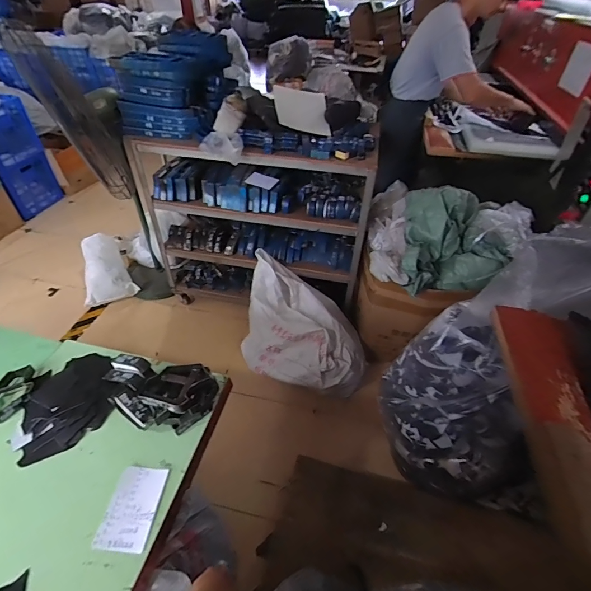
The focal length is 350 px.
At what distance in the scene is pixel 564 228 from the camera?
3.073 ft

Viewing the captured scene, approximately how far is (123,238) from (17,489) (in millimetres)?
2096

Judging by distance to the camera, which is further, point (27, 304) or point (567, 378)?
point (27, 304)

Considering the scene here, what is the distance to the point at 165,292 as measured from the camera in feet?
7.46

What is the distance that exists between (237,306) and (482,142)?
1.48m

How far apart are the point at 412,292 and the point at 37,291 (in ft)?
7.64

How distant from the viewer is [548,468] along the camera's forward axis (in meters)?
0.48

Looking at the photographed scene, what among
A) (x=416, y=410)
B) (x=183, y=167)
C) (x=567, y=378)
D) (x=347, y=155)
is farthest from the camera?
(x=183, y=167)

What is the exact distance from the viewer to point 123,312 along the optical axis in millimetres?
2057

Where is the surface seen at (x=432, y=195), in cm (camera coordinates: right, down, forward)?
(55.9, -40.9, 140.9)

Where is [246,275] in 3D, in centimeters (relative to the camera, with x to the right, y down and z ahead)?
(-29.2, -11.8, 206.2)

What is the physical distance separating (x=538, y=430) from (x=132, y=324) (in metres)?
2.01

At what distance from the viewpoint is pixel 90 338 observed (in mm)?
1962

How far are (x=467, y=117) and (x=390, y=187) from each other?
0.43 m

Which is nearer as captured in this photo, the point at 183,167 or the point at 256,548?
the point at 256,548

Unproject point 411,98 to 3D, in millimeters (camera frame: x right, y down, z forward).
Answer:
(514, -877, 1538)

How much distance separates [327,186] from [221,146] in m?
0.53

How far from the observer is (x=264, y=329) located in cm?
169.5

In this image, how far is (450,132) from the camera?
5.121ft

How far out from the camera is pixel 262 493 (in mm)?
1399

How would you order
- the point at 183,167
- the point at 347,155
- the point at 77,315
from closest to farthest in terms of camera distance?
the point at 347,155 < the point at 183,167 < the point at 77,315

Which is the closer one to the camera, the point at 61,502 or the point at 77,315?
the point at 61,502

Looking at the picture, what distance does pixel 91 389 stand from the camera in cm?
89.0
